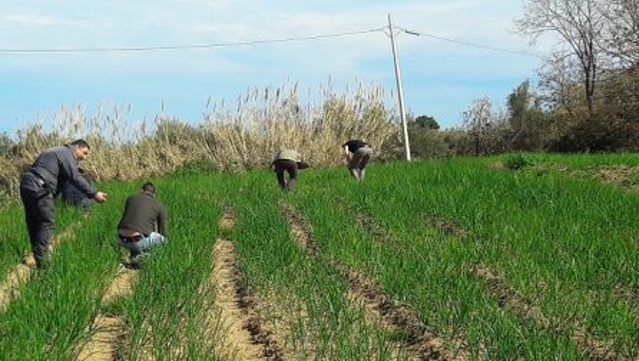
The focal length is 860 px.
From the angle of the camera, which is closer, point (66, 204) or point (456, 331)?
point (456, 331)

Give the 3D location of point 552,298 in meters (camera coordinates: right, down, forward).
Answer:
(1.73, 0.88, 6.41)

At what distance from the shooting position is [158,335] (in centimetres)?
595

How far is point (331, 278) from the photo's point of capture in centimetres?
744

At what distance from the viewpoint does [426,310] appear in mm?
6328

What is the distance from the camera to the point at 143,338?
5.83 m

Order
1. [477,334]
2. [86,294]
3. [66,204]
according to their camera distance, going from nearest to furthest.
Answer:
[477,334] < [86,294] < [66,204]

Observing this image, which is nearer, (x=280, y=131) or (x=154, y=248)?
(x=154, y=248)

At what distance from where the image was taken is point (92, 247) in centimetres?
986

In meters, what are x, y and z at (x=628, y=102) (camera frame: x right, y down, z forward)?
(11.11, -2.81, 30.90)

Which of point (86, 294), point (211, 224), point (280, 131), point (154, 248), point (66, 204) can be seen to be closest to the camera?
point (86, 294)

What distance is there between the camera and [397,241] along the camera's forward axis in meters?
10.1

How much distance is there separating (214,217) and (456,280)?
657cm

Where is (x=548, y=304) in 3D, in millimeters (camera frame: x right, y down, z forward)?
(1659, 899, 6268)

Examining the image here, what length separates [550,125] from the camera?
3609 cm

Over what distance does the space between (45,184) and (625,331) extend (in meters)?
6.06

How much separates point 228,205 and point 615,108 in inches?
810

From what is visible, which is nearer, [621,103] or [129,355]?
[129,355]

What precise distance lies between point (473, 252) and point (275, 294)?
2258 millimetres

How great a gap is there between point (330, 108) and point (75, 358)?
23448 millimetres

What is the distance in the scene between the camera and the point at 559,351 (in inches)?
186

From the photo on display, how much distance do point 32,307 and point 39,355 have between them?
140 centimetres

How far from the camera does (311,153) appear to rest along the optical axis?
27253 millimetres
